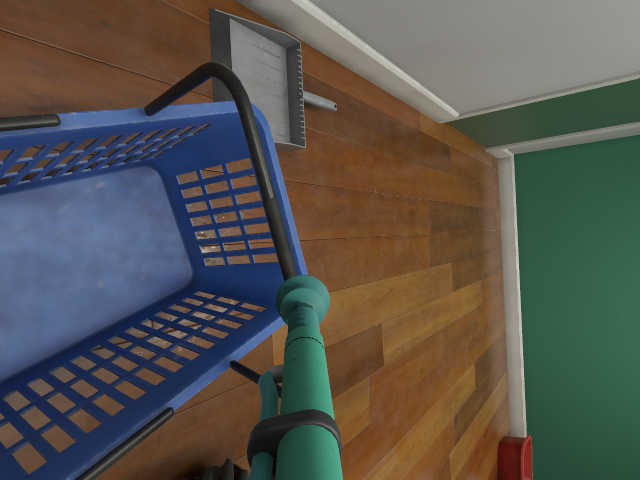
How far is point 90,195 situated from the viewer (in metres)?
0.539

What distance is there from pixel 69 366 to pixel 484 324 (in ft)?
7.154

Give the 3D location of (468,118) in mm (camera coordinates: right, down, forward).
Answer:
(677, -554, 1716)

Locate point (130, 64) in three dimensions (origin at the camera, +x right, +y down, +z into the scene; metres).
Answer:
(-0.300, -0.278, 0.596)

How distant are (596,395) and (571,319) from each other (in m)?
0.478

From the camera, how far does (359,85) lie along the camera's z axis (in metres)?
1.161

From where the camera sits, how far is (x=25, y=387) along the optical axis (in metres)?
0.438

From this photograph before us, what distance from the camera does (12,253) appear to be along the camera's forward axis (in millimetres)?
466

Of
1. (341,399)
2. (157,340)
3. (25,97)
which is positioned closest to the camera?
(25,97)

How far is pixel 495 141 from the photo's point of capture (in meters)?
2.189

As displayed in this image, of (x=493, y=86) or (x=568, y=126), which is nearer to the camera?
(x=493, y=86)

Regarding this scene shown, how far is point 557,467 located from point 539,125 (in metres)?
2.213

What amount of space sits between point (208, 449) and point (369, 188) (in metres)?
0.822

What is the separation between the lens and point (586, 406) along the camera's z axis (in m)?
2.382

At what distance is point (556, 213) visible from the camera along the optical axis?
2.445m

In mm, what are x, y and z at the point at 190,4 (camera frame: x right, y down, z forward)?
(-237, -431, 689)

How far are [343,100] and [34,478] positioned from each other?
1.025 meters

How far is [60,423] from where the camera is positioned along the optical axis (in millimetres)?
373

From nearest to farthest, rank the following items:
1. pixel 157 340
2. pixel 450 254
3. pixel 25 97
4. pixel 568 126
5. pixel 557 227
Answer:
pixel 25 97 → pixel 157 340 → pixel 450 254 → pixel 568 126 → pixel 557 227

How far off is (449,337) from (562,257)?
125.2 cm

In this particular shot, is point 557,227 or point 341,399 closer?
point 341,399

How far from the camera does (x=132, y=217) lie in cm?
58.6

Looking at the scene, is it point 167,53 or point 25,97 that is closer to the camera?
point 25,97
